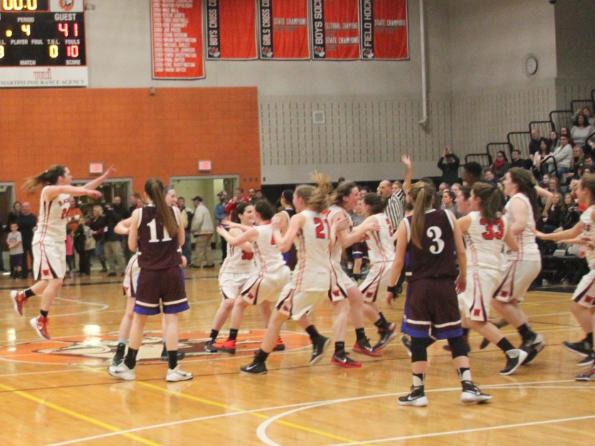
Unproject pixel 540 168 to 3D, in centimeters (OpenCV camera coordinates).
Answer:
(526, -118, 2053)

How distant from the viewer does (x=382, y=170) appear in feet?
85.4

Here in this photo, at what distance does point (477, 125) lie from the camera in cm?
2584

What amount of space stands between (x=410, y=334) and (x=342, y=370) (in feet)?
5.79

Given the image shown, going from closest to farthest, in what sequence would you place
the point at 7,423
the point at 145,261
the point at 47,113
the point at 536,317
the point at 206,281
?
the point at 7,423 → the point at 145,261 → the point at 536,317 → the point at 206,281 → the point at 47,113

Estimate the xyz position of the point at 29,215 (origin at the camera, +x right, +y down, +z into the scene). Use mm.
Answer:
(-6056, -170, 21700)

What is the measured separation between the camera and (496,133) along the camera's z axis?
25.2m

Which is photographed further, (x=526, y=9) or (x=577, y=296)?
(x=526, y=9)

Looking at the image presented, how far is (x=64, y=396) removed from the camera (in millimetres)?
7808

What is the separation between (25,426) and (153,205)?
89.6 inches

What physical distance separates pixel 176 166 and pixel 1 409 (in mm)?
17301

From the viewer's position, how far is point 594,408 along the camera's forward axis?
265 inches

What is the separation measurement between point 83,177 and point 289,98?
5.74 metres

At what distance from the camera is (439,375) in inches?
327

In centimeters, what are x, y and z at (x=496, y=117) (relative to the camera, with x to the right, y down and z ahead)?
(524, -278, 2500)

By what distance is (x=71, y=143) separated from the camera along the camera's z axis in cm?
2356

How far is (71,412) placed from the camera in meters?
7.14

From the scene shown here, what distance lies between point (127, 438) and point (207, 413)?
85cm

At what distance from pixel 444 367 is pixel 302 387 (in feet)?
5.08

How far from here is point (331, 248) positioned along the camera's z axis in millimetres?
8854

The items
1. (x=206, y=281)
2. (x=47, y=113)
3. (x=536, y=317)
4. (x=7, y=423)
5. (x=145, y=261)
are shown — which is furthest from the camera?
(x=47, y=113)

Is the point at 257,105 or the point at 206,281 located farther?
the point at 257,105

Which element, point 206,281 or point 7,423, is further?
point 206,281
